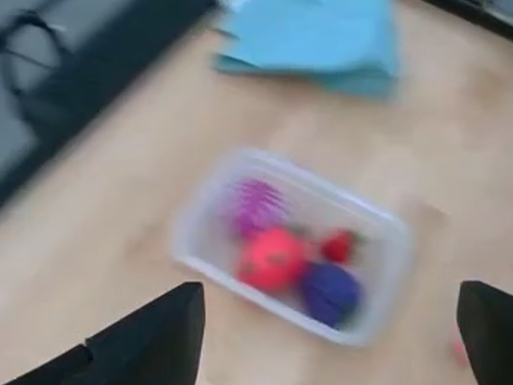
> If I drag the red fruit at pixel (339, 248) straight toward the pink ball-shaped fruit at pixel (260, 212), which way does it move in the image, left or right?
Left.
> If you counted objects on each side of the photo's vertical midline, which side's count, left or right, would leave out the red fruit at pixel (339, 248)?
Left.
